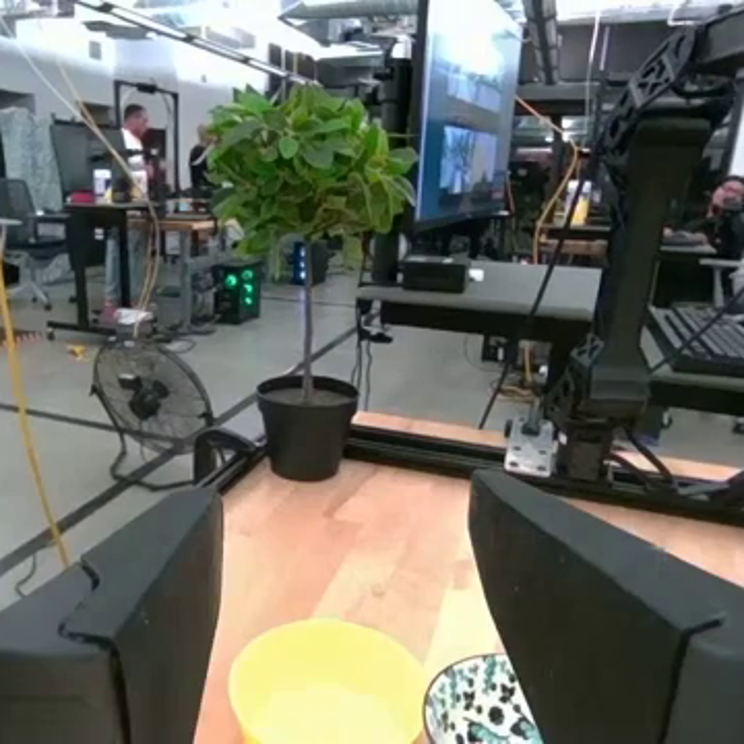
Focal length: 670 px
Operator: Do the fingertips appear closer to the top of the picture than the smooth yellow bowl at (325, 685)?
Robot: yes
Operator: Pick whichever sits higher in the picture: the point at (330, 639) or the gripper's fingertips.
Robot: the gripper's fingertips
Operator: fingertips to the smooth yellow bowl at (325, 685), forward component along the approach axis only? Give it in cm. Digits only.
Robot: 26.3
